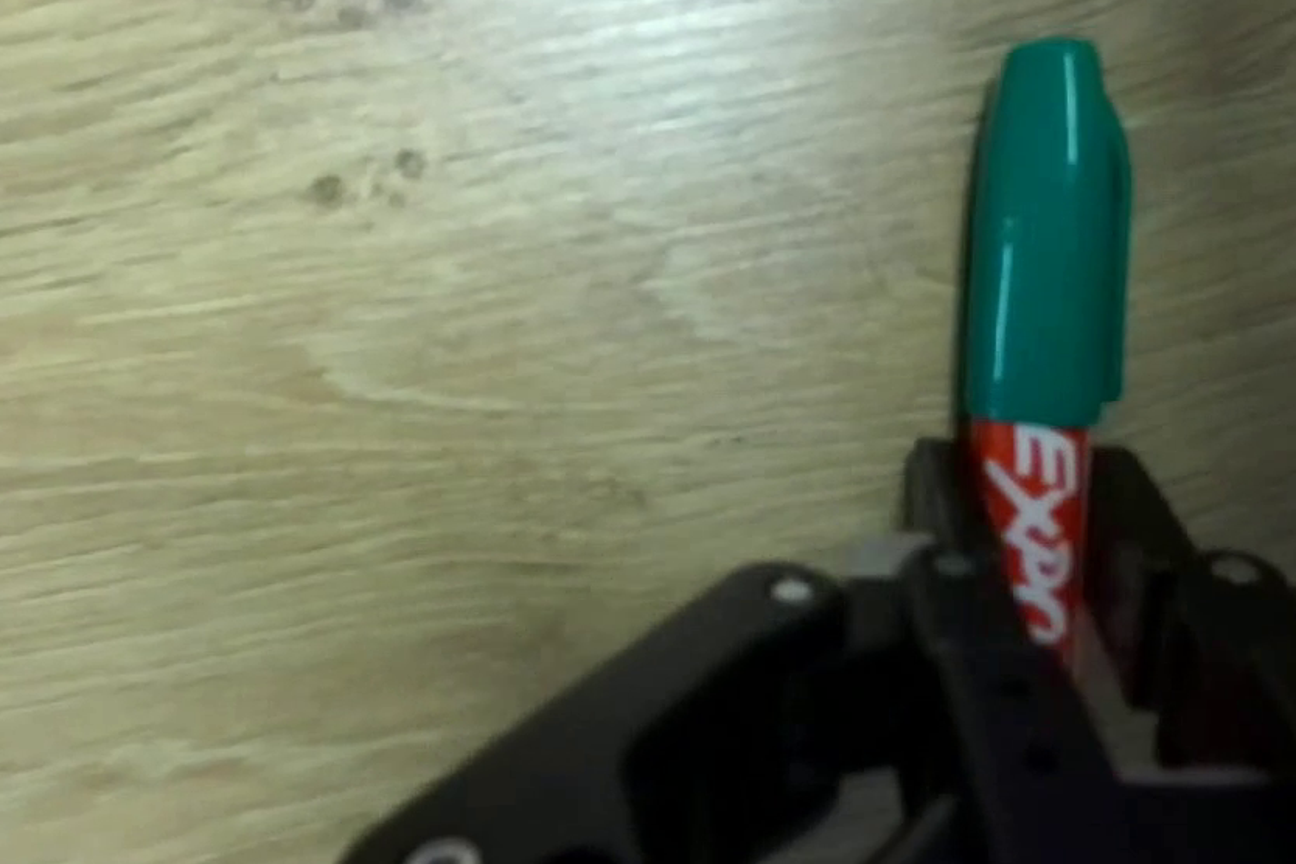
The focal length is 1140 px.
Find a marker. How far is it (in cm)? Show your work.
Pixel: (1048, 205)
Edge pixels: (962, 348), (1121, 354)
Size in the image = sqrt((1121 - 962)**2 + (354 - 348)**2) = 159 px
Physical size ~ 2.2 cm
Depth = focal length * physical size / size in the image = 1140 * 2.2 / 159 = 15.8 cm
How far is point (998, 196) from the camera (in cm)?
15.6
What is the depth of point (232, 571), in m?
0.166
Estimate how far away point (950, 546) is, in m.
0.134
